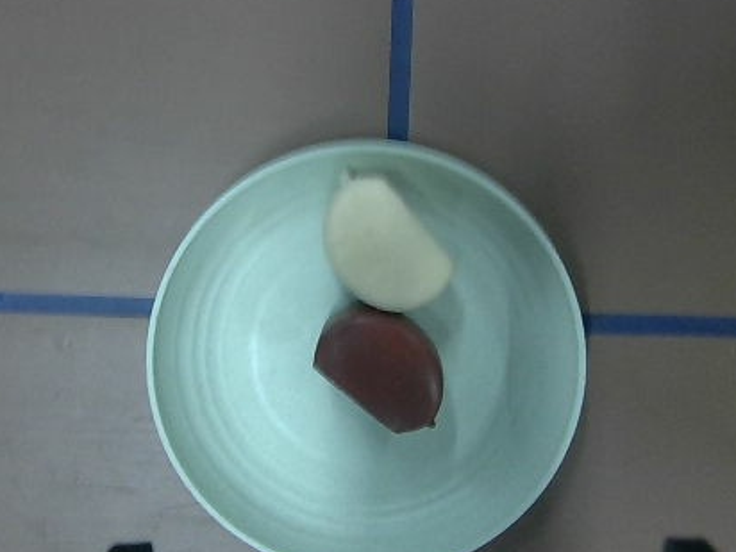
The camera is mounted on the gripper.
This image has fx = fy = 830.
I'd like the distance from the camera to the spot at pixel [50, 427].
0.393 metres.

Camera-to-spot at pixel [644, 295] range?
0.387 metres.

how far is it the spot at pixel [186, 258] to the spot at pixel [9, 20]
0.138 metres.

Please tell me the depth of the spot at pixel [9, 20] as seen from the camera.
0.369 metres.

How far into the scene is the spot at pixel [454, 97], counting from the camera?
0.375 metres.

